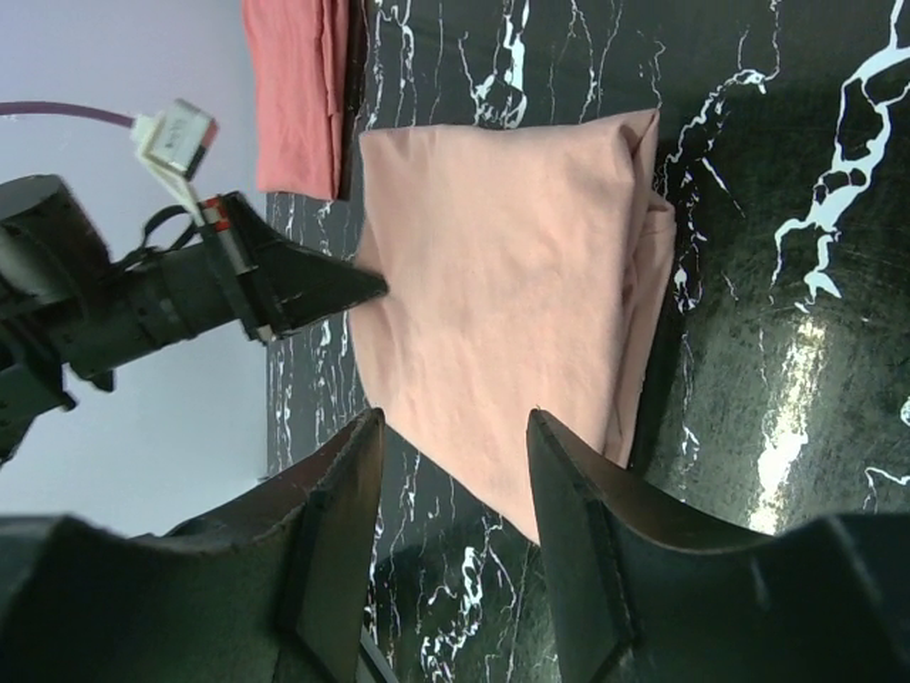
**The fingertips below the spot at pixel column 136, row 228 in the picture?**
yes

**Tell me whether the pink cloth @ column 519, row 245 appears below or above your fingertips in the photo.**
above

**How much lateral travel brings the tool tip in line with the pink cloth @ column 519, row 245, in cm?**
3 centimetres to the right

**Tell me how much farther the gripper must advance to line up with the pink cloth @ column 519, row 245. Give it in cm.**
14 centimetres

